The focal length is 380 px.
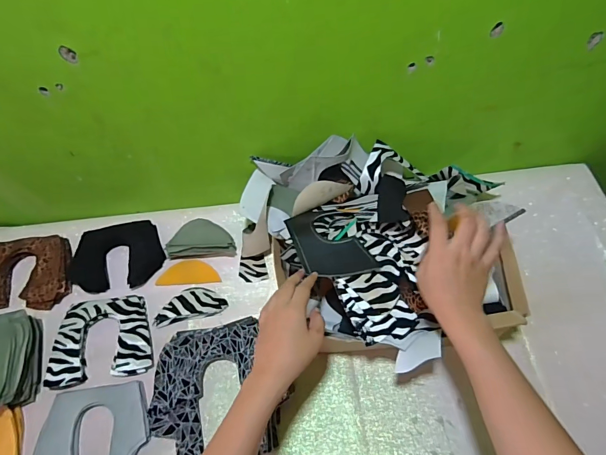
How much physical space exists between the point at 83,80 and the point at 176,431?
1.653ft

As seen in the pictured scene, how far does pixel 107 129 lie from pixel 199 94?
0.528 ft

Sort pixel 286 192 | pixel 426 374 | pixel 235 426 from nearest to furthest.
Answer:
pixel 235 426
pixel 426 374
pixel 286 192

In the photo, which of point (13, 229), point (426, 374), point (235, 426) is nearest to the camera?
point (235, 426)

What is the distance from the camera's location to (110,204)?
2.450ft

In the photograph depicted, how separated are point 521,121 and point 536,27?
18.0cm

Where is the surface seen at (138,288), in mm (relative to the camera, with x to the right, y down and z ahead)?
(-289, 107, 666)

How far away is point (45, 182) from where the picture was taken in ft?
2.270

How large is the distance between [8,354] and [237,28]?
0.579 m

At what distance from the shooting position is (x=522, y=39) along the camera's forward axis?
52.8 cm

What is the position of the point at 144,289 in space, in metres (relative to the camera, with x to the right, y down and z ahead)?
(-0.279, 0.109, 0.667)

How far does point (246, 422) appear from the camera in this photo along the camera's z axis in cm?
36.8

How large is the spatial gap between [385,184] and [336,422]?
36.5cm

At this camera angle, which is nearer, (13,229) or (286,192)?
(286,192)

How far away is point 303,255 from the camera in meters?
0.527

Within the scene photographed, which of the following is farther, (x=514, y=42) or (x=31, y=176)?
(x=31, y=176)

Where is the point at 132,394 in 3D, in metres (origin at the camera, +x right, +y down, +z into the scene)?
(-0.252, 0.248, 0.562)

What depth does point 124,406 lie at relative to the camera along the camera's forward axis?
0.551 meters

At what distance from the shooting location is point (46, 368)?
0.584 meters

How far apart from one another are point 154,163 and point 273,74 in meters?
0.273

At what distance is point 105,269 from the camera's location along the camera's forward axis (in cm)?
69.1

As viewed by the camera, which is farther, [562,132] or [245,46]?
[562,132]

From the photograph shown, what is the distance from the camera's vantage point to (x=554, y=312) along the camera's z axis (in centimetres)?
59.7
